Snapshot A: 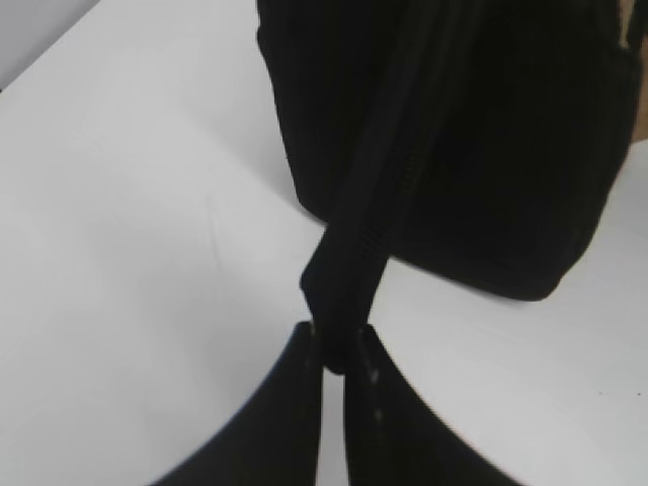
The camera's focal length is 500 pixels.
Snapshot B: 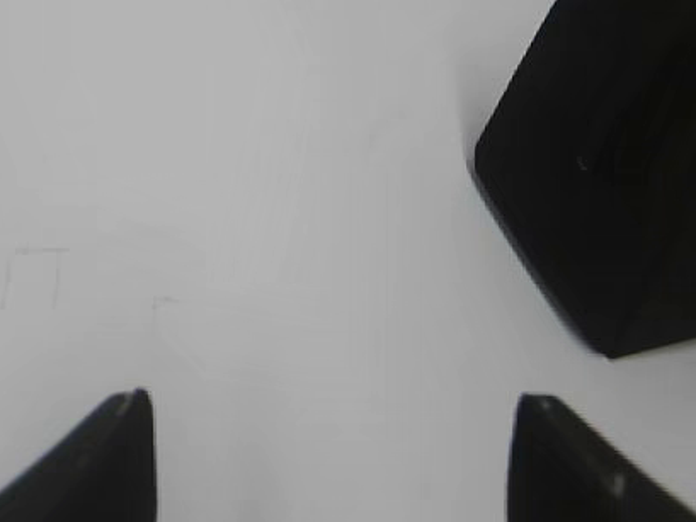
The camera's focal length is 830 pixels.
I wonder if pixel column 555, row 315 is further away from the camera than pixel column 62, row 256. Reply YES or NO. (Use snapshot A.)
NO
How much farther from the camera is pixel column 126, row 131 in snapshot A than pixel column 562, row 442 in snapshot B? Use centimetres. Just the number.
25.5
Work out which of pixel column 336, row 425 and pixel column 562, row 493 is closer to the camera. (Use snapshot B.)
pixel column 562, row 493
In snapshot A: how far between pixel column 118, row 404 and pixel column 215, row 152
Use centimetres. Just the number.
16.6
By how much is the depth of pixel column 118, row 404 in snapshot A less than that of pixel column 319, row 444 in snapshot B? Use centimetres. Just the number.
9.3
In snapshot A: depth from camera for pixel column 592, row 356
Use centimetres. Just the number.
25.4
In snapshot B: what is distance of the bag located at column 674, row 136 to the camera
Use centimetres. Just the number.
35.2
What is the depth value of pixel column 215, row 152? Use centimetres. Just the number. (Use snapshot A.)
33.8
